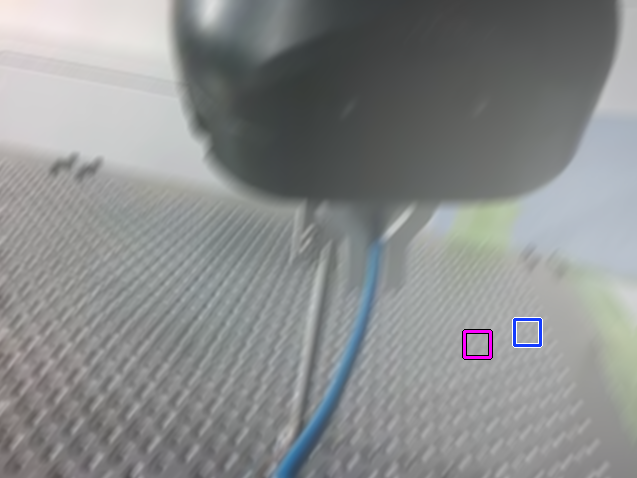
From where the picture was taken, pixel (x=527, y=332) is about nineteen inches away.
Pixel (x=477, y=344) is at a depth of eighteen inches.
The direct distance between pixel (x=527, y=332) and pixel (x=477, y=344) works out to two inches.
